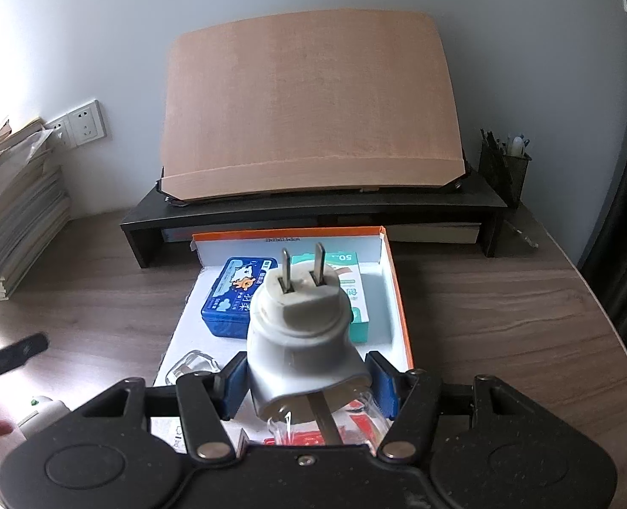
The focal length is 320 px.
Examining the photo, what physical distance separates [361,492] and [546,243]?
0.489 metres

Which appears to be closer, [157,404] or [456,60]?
[157,404]

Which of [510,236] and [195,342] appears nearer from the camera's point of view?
[195,342]

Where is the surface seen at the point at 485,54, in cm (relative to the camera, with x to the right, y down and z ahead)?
(28.3, -33.9, 39.4)

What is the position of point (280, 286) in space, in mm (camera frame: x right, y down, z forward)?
(-11, 11, 103)

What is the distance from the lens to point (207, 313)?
0.284 metres

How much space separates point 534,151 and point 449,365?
48.4cm

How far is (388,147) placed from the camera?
0.362 meters

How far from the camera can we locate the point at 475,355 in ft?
0.850

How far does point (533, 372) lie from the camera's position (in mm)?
233

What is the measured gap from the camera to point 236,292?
0.300m

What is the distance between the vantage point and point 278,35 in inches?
14.24

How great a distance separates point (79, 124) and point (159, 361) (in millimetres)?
532

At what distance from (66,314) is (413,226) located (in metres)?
0.485

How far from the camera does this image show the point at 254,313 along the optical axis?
107 millimetres

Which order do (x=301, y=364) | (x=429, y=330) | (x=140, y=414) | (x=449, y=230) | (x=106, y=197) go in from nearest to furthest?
1. (x=140, y=414)
2. (x=301, y=364)
3. (x=429, y=330)
4. (x=449, y=230)
5. (x=106, y=197)

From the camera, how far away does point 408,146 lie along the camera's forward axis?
14.16 inches

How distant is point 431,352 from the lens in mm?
269

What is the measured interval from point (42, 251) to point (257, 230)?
1.737 ft

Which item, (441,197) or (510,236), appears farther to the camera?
(510,236)

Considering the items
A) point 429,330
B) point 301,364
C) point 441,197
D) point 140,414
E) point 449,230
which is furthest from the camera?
point 449,230

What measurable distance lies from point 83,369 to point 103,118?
1.558 ft

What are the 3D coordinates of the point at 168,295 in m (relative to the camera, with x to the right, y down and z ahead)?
(-0.177, 0.048, 0.358)
